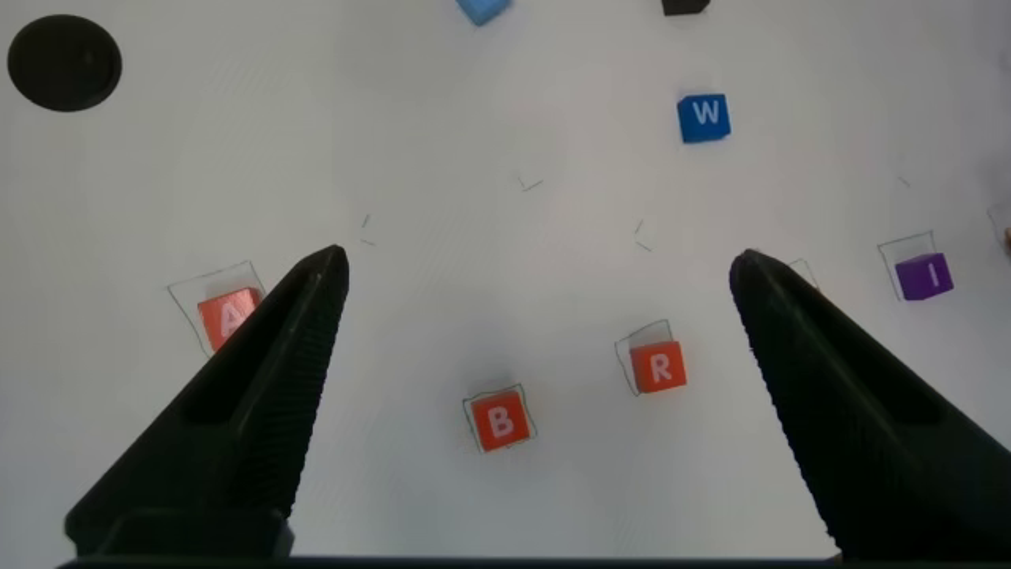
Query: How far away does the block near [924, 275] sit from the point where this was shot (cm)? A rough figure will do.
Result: That's 38cm.
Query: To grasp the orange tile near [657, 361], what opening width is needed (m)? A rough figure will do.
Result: roughly 0.03m
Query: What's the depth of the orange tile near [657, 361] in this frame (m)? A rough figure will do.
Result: Maybe 0.33m.
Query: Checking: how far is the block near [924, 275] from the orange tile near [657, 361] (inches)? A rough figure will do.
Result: Somewhere around 9in.
